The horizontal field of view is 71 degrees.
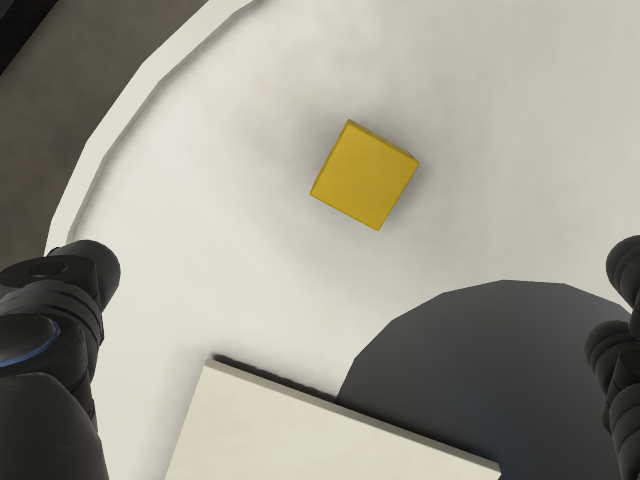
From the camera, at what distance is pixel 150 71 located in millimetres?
372

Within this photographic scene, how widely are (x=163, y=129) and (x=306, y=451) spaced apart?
344 mm

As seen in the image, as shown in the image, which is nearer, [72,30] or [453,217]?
[453,217]

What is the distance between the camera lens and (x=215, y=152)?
1.319 feet

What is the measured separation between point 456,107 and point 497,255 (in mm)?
140

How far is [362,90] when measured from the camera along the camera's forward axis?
0.378 meters

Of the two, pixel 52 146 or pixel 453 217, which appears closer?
pixel 453 217

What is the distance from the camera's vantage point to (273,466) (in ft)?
1.549

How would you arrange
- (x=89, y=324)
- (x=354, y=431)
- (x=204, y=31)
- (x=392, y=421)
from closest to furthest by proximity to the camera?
(x=89, y=324) < (x=204, y=31) < (x=354, y=431) < (x=392, y=421)

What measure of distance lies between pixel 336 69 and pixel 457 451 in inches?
15.34

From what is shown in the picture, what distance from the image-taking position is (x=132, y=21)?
1.044m

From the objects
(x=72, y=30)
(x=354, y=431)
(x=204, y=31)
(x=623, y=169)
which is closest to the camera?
(x=204, y=31)

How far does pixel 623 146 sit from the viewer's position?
0.378 meters

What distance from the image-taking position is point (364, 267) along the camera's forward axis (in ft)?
1.402

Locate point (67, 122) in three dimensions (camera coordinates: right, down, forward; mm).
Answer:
(-631, -294, 1128)

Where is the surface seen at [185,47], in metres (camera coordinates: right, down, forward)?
(-0.108, -0.155, 0.363)

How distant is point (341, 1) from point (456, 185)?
179 mm

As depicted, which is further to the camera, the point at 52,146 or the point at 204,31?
the point at 52,146

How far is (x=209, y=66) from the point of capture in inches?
14.94

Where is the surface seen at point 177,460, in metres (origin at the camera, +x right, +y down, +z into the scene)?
(-0.151, 0.234, 0.478)

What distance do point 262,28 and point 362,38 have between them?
82 mm

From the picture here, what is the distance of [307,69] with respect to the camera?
1.231 feet

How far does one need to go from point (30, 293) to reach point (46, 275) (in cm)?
1.1
